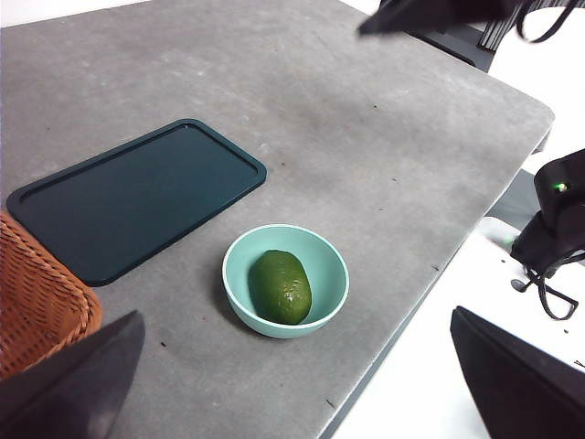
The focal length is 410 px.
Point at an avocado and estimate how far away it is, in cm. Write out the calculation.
Location: (280, 286)
Edges: (272, 250), (287, 324)
Size in pixels = sqrt((287 - 272)^2 + (324 - 250)^2) = 76 px
Physical size: about 7.8 cm
Distance = focal length * physical size / size in pixels = 410 * 7.8 / 76 = 42.1 cm
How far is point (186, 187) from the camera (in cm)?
51.7
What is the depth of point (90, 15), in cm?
79.1
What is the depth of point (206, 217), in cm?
48.8
